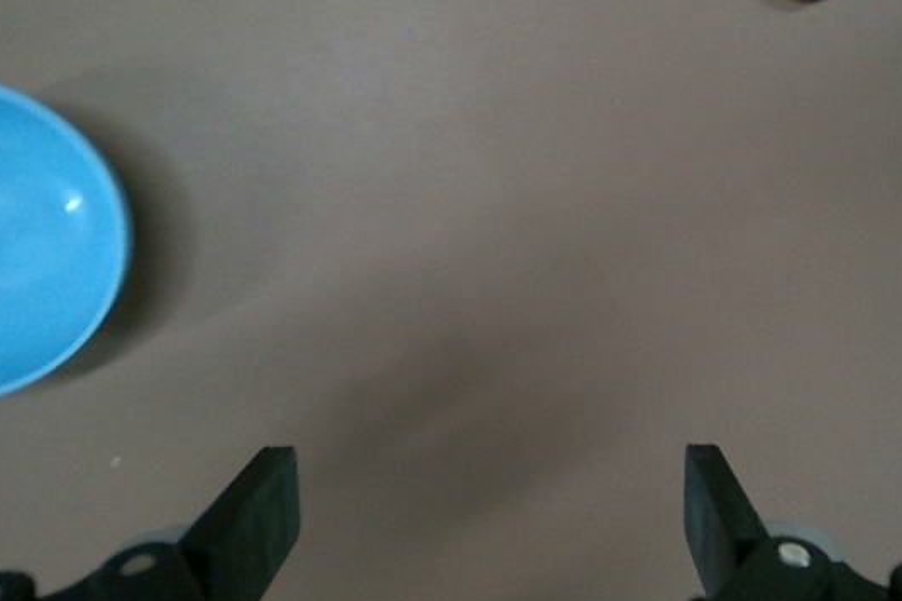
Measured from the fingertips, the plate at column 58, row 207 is 26.3 cm away.
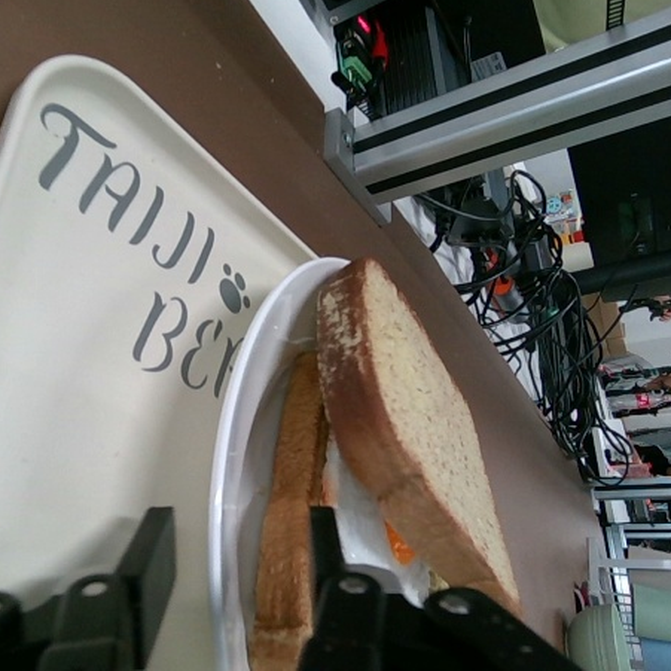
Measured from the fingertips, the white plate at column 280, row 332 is 6.9 cm away.
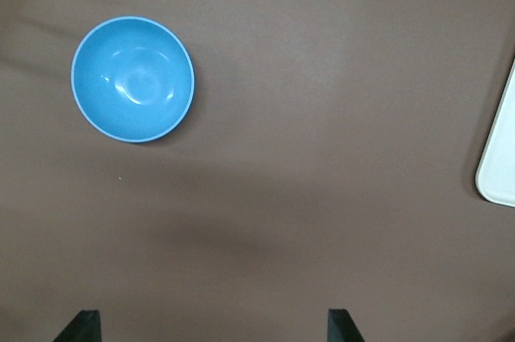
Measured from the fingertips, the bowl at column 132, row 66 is 35.6 cm away.
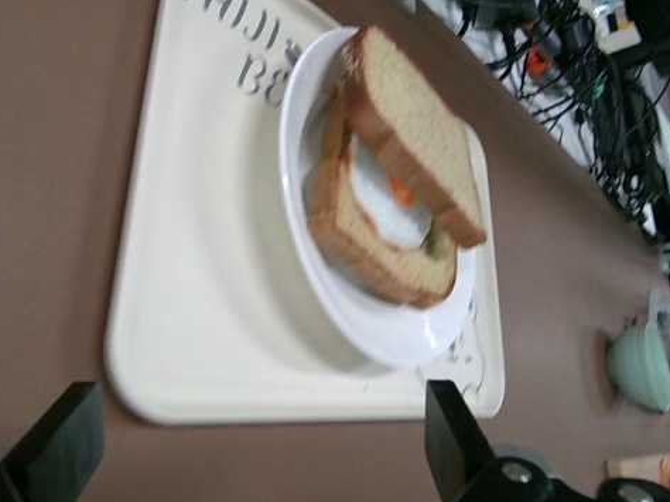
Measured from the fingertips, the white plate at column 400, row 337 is 21.1 cm away.
